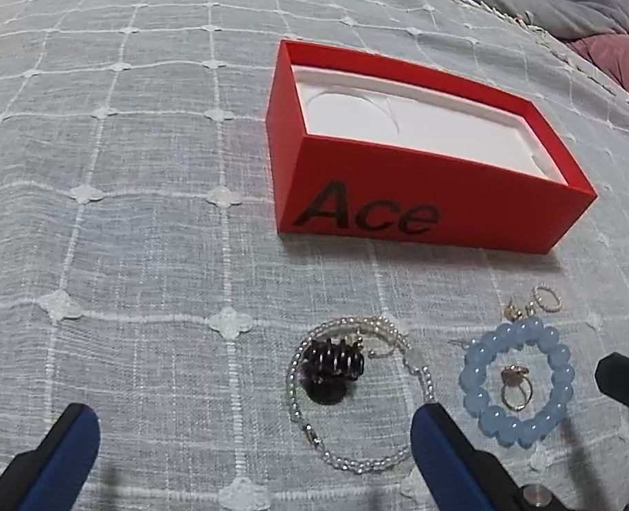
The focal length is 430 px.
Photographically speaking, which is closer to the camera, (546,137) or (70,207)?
(70,207)

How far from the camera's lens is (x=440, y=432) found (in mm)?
94

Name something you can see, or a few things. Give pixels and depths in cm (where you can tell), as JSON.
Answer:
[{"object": "open red box", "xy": [408, 191], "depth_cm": 19.0}, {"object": "checked grey bedspread", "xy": [63, 205], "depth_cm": 18.1}, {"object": "black hair clip", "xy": [332, 368], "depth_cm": 15.6}, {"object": "clear bead necklace", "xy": [360, 396]}, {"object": "blue bead bracelet", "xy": [518, 386]}, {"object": "small pearl ring", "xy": [546, 297]}]

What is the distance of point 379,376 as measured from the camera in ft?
0.555

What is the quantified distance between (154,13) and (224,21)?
0.069 meters

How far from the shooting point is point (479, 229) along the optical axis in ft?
0.718

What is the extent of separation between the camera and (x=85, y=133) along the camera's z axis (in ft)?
0.706

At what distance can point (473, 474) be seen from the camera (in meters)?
0.077

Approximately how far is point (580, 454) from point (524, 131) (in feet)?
0.653

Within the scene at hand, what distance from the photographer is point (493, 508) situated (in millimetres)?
67

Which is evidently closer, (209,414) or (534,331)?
(209,414)

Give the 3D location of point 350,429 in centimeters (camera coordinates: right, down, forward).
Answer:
(1.5, 6.6, 15.3)

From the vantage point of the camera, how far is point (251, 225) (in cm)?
20.1

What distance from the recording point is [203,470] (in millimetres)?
129

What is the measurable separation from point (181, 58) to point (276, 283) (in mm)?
205

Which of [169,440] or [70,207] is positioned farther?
[70,207]

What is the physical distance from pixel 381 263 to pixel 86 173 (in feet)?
0.518

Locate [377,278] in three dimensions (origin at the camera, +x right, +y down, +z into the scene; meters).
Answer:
(0.030, 0.010, 0.200)
